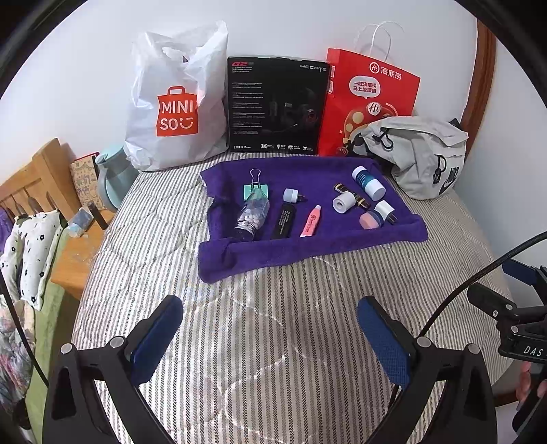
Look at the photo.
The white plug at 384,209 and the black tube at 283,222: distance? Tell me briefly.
Roughly 0.183 metres.
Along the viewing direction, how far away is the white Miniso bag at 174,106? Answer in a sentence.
It's 0.306 metres away.
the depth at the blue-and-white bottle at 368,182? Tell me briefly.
Somewhere near 0.366 metres.
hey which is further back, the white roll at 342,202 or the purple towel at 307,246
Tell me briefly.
Farther: the white roll
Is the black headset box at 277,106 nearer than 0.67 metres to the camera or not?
Yes
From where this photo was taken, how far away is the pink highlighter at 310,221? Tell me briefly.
About 0.317 metres from the camera.
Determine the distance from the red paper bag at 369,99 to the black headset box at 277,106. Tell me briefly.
Estimated: 0.205 metres.
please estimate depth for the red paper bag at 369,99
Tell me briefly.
0.344 metres from the camera.
